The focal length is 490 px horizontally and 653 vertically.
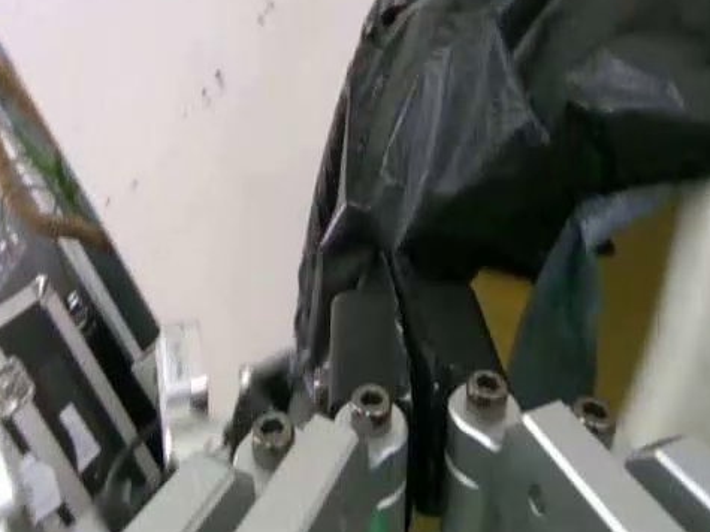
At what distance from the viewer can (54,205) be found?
1289 mm

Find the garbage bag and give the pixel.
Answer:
[586,72]

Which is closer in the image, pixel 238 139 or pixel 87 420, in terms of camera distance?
pixel 238 139

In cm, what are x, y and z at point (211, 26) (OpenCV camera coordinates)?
(-16.9, -21.1, 56.3)

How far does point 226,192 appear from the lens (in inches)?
25.10

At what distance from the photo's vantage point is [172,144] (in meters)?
0.651

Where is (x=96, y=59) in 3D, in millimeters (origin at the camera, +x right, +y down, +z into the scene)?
(-358, -215, 656)

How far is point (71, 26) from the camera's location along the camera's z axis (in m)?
0.652

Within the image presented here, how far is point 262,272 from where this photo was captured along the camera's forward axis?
0.656 m

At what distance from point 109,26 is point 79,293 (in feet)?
3.448

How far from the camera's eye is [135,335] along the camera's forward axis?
1.518 meters

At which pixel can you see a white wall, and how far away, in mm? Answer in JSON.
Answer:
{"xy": [184, 56], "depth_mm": 594}

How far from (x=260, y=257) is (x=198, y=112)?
0.528 ft

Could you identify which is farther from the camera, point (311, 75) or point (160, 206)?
point (160, 206)

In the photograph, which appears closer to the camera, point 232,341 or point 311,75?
point 311,75

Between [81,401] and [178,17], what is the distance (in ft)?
2.831

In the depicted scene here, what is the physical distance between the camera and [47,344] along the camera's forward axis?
3.688 ft

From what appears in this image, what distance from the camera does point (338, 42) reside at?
1.652 feet

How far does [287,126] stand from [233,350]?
0.299 meters
